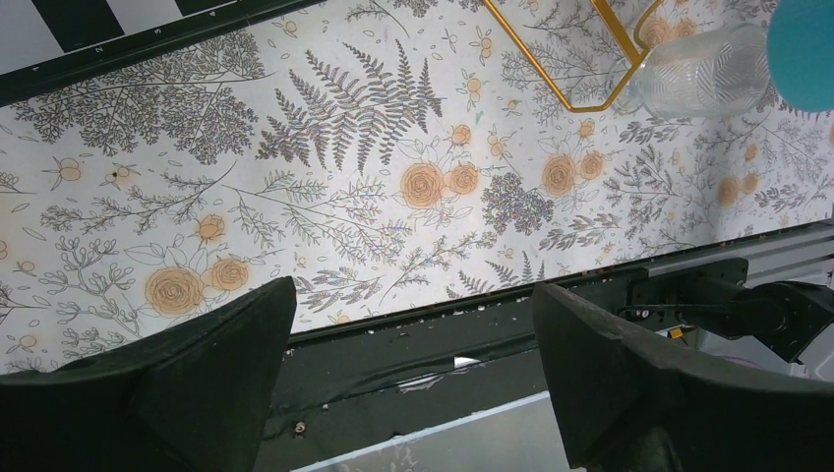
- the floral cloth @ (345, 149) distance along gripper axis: 195 millimetres
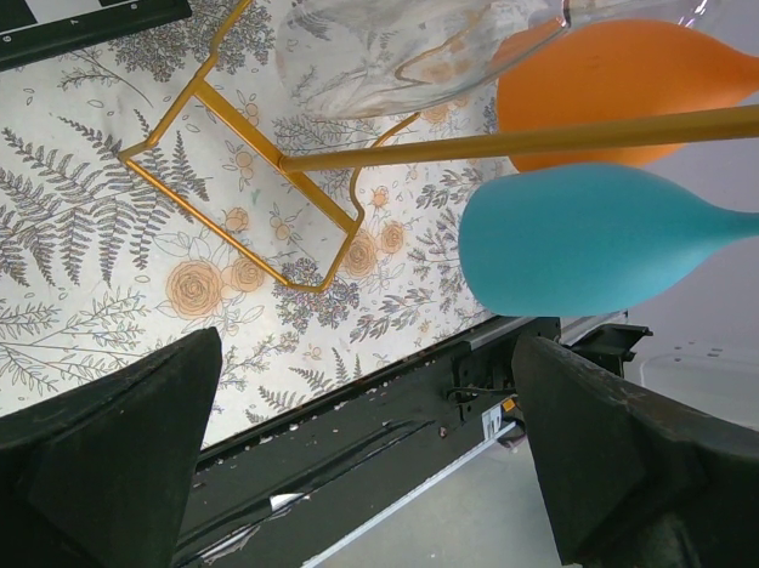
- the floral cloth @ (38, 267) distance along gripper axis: 115 millimetres
